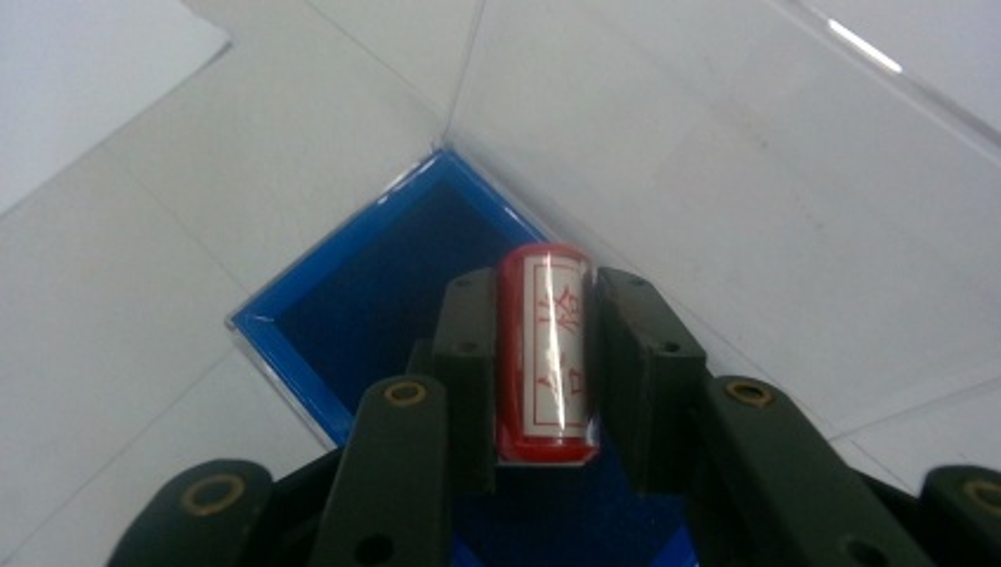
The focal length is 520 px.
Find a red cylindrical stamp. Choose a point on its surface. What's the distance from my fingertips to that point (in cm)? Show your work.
Where the fingertips would meet: at (540, 312), depth ~ 11.2 cm
Red cylindrical stamp: at (546, 433), depth ~ 8.4 cm
Ahead = object depth - fingertip depth = 8.4 - 11.2 = -2.8 cm
Right of the fingertips ~ -0.1 cm
Down from the fingertips ~ 1.8 cm
Total distance = sqrt(ahead**2 + right**2 + down**2) = sqrt((-2.8)**2 + (-0.1)**2 + 1.8**2) = 3.3 cm
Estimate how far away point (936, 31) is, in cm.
20.3
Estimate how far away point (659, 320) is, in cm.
8.2
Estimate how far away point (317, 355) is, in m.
0.143
